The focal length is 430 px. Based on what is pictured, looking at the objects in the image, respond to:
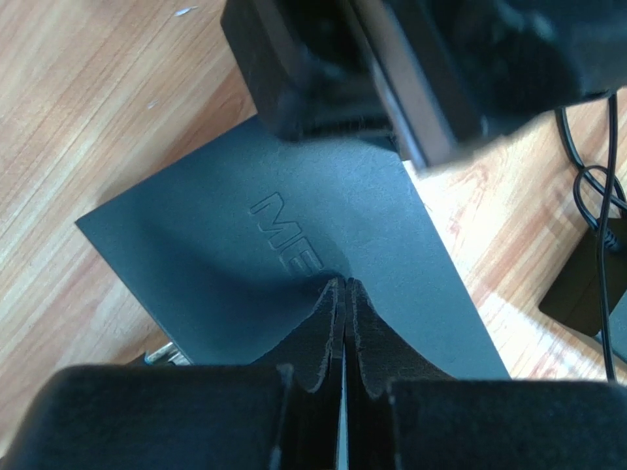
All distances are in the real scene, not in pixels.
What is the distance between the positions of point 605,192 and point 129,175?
8.10 inches

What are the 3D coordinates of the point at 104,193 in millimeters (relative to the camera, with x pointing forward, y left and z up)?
(153, 72, 14)

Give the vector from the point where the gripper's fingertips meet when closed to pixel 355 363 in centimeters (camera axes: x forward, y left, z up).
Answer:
(-7.0, 0.3, -0.4)

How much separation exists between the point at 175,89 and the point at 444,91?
0.431ft

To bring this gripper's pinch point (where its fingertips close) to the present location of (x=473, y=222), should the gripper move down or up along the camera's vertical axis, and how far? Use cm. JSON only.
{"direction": "up", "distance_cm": 2.6}

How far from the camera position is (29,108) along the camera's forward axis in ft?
0.471

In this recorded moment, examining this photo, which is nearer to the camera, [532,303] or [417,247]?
[417,247]

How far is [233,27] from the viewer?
6.2cm

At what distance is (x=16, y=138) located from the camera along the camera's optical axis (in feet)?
0.473

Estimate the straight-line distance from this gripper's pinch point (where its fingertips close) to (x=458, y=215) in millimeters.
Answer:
73

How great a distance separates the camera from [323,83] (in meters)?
0.051

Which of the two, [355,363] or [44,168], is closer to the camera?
[355,363]

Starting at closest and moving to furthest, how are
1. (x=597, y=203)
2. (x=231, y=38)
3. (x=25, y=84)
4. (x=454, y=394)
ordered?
1. (x=454, y=394)
2. (x=231, y=38)
3. (x=25, y=84)
4. (x=597, y=203)

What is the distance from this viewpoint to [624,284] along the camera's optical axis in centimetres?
17.3

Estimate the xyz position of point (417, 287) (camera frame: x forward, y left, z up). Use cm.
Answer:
(15.9, -4.0, -2.0)

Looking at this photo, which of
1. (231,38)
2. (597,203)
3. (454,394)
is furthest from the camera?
(597,203)

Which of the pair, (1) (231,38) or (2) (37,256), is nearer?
(1) (231,38)

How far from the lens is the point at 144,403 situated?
0.032 m

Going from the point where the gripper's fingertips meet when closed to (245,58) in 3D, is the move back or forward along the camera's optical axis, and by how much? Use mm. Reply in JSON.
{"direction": "back", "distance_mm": 87}

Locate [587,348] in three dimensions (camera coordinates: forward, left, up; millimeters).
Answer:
(220, -151, -63)

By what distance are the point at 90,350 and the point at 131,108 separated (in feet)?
0.290

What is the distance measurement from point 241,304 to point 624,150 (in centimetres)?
20.4

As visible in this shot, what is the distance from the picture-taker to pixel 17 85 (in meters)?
0.142

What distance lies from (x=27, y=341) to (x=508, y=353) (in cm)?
20.7

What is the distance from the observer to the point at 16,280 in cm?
15.1

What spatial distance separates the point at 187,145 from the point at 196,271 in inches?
1.88

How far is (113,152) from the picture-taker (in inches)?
5.95
